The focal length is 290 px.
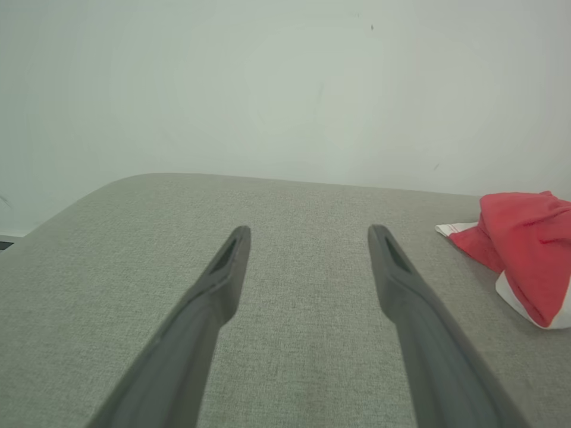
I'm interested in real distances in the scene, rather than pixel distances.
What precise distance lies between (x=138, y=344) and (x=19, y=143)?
0.71 m

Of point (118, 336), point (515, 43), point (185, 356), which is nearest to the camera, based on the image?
point (185, 356)

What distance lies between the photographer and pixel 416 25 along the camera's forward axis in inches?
19.60

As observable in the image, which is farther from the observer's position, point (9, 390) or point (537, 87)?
point (537, 87)

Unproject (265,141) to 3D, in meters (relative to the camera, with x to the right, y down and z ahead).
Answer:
(-0.041, -0.153, 0.612)

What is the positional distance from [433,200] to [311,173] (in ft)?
0.92

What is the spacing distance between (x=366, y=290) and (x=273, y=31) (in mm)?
493

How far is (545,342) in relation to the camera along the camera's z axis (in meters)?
0.20

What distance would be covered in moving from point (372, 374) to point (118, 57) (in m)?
0.68

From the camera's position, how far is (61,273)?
277mm

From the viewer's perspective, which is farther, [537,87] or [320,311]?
[537,87]

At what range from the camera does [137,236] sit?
1.062 ft

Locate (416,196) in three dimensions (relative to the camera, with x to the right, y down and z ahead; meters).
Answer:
(0.202, -0.028, 0.430)

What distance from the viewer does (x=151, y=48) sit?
55.7cm

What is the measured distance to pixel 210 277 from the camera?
0.08 metres

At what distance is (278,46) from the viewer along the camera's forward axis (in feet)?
1.76

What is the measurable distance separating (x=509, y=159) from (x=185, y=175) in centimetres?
65.3

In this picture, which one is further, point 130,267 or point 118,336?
point 130,267

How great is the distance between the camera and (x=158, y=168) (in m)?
0.66

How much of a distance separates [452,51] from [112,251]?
623mm

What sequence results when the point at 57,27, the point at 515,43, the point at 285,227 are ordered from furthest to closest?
the point at 57,27 → the point at 515,43 → the point at 285,227

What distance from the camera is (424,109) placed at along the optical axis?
21.81 inches

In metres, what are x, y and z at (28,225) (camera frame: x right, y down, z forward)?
(-0.660, 0.030, 0.759)
